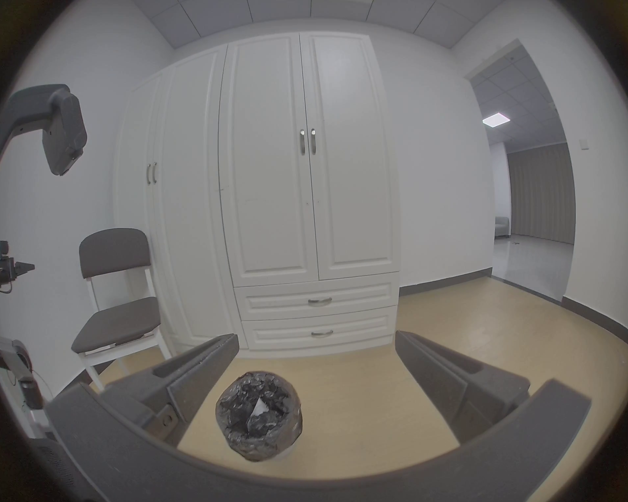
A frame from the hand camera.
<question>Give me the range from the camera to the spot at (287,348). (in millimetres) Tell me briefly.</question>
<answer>It's roughly 822 millimetres from the lens.</answer>
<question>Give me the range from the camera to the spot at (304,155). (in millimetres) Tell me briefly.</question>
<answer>It's roughly 653 millimetres from the lens.</answer>
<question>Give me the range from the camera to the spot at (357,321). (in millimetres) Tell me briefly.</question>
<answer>It's roughly 806 millimetres from the lens.</answer>
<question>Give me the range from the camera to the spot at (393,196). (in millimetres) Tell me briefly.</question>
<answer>It's roughly 704 millimetres from the lens.</answer>
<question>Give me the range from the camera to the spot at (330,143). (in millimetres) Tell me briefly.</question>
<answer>It's roughly 648 millimetres from the lens.</answer>
